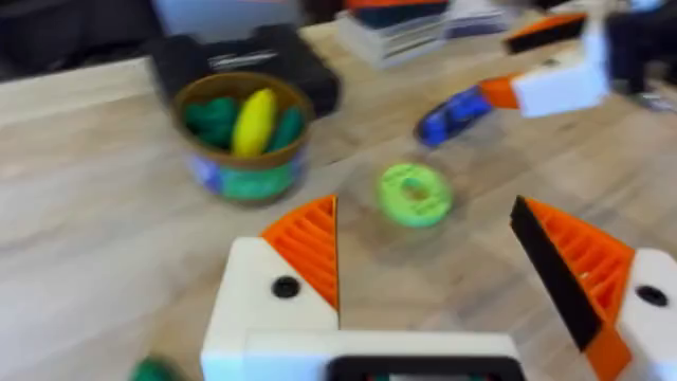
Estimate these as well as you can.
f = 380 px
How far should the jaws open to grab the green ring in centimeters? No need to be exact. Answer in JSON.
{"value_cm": 9}
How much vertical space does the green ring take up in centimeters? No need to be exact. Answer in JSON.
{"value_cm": 2}
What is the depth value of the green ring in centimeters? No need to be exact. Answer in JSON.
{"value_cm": 49}
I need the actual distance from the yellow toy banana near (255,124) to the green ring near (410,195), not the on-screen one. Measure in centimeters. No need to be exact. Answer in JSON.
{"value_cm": 21}
